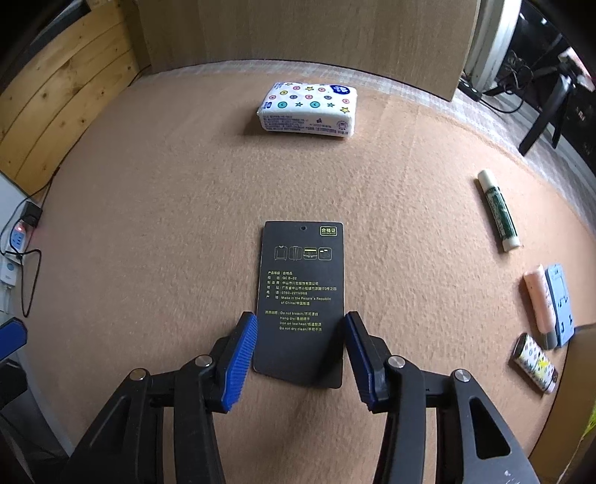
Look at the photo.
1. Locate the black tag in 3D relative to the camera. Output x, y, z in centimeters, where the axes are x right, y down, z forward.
(0.0, 5.0, 12.2)
